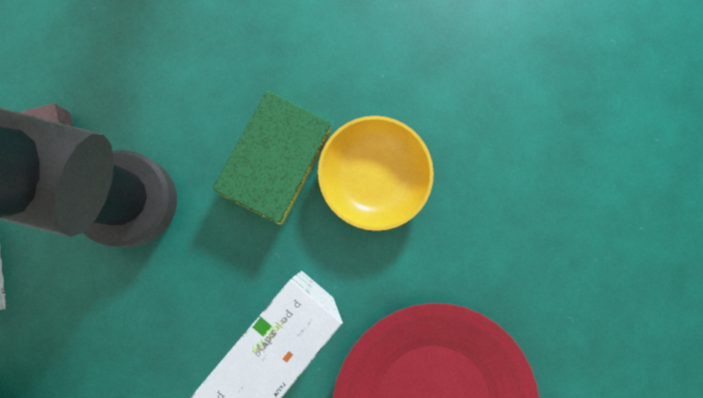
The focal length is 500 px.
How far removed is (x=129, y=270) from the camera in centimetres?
47.3

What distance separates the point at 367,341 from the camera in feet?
1.515

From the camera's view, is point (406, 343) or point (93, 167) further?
point (406, 343)

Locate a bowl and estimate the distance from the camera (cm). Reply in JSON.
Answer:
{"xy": [375, 173], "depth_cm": 49.5}

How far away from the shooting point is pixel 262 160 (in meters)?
0.460

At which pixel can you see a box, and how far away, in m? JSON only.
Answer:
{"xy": [271, 351], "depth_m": 0.286}

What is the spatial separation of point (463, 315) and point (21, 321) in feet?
1.334

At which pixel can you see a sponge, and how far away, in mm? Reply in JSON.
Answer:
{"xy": [273, 158], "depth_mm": 461}

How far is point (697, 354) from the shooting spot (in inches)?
19.65

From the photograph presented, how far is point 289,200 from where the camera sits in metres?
0.457

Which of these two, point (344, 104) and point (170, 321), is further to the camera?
point (344, 104)

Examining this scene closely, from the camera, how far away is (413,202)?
1.576ft

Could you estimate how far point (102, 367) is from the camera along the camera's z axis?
1.515 ft

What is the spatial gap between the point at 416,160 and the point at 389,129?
0.040m

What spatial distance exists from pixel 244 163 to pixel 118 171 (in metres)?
0.106

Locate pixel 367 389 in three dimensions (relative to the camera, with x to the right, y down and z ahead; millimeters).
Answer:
(15, 177, 467)

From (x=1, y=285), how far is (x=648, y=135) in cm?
65.1

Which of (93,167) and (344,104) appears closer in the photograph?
(93,167)

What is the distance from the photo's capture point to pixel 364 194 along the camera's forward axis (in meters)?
0.492

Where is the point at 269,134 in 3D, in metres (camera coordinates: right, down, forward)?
(-0.076, -0.059, 0.463)
